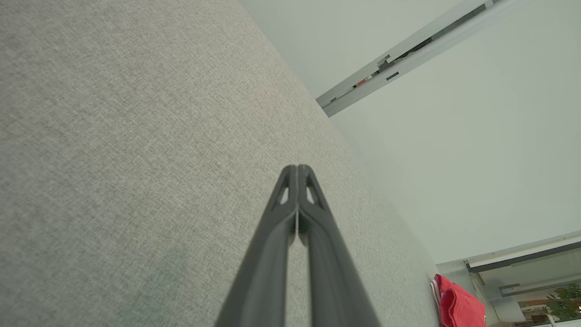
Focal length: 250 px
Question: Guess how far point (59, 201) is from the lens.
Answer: 114 millimeters.

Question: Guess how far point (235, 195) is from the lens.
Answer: 193 millimeters.

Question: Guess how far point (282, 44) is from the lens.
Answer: 658 millimeters.

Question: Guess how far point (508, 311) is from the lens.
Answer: 3390 millimeters.

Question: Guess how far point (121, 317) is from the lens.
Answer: 117 millimeters.

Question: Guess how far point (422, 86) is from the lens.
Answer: 677 millimeters.

